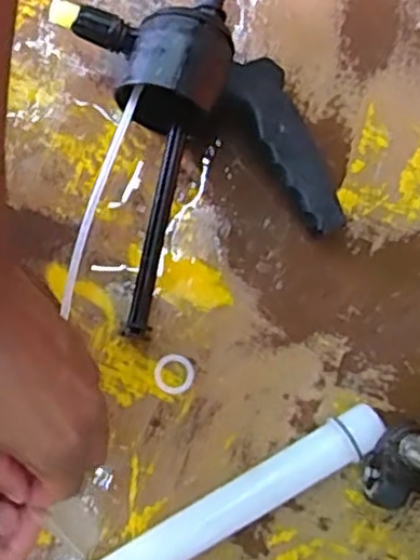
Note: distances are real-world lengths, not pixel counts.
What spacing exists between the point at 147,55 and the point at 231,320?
18.5 cm

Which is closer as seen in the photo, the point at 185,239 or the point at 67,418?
the point at 67,418

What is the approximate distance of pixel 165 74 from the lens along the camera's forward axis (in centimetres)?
46.0

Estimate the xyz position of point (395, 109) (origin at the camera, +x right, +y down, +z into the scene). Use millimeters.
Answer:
(134, -124, 550)

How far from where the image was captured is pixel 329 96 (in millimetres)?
546

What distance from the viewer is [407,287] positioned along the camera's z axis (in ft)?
1.718

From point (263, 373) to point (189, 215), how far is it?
0.122 metres

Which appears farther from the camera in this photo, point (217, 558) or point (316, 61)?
point (316, 61)

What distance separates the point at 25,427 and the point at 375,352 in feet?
0.977

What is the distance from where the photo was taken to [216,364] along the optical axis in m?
0.498

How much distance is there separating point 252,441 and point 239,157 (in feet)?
0.646

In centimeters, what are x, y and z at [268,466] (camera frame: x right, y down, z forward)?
(3.7, 12.2, 47.7)

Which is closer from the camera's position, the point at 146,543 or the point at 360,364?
the point at 146,543

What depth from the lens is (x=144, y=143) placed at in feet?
1.701

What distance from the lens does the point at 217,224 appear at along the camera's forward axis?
20.31 inches

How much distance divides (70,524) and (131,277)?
0.170 metres

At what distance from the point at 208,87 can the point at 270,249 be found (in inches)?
4.76

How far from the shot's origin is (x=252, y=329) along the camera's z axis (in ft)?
1.657

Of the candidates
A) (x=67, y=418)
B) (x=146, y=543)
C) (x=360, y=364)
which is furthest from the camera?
(x=360, y=364)

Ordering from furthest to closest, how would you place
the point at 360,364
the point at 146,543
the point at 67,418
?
the point at 360,364, the point at 146,543, the point at 67,418

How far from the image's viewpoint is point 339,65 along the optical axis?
1.811 feet

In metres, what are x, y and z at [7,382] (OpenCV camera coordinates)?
(-0.080, 0.040, 0.278)

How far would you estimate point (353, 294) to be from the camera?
20.44 inches
